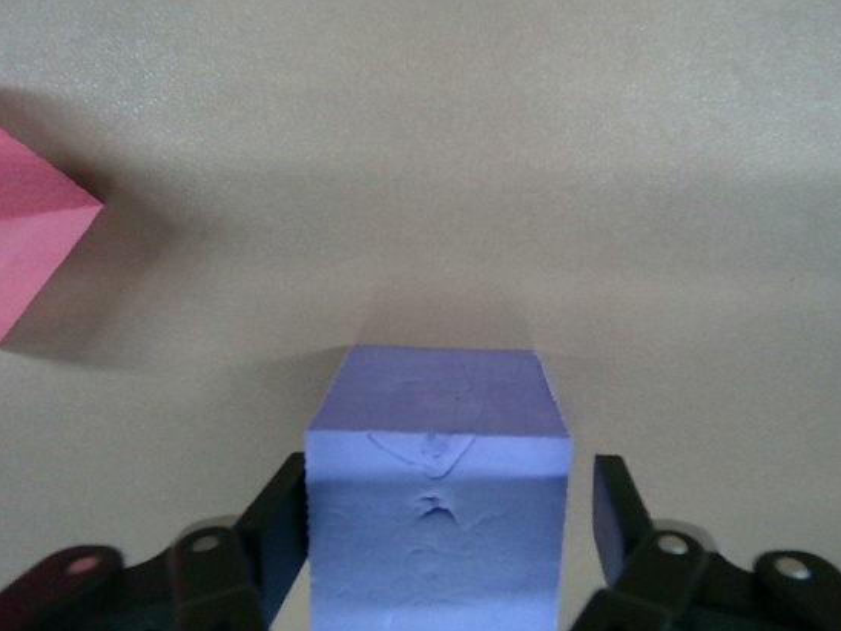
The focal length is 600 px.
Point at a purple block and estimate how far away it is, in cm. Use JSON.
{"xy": [438, 447], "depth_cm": 12.9}
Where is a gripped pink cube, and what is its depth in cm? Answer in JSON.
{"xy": [46, 212], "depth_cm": 14.9}
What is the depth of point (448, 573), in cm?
13.5
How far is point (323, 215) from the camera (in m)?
0.179
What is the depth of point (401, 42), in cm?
17.0
